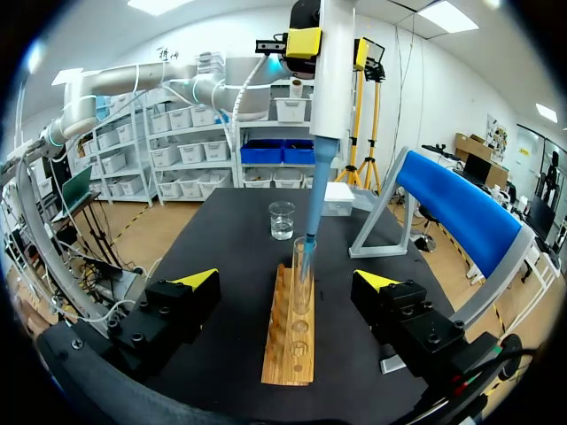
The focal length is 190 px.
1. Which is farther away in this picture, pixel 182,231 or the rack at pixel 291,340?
pixel 182,231
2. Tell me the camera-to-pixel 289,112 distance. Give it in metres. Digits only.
1.56
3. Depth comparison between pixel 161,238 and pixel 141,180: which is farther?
pixel 141,180
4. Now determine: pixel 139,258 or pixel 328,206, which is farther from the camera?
pixel 139,258
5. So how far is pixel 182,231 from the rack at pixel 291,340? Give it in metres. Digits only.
0.46
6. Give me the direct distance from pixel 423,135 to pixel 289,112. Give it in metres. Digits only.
2.08
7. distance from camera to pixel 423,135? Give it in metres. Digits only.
2.09
